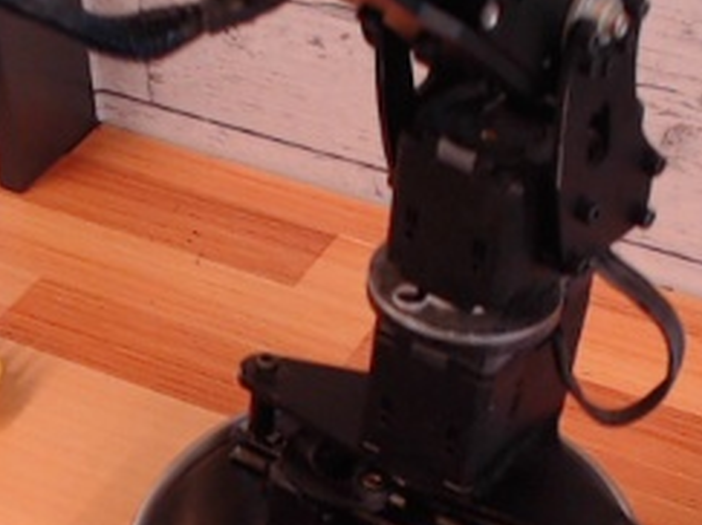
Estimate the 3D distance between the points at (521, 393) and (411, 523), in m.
0.04
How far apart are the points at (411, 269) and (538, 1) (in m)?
0.07
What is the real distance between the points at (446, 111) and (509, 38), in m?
0.05
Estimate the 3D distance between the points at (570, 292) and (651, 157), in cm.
3.6
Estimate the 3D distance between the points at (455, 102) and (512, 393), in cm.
6.4
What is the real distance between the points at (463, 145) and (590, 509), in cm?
8.8
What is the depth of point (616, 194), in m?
0.34
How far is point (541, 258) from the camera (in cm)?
34.3
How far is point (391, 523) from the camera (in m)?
0.40
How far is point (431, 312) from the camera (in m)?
0.34
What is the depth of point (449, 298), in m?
0.35
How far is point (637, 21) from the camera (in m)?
0.31
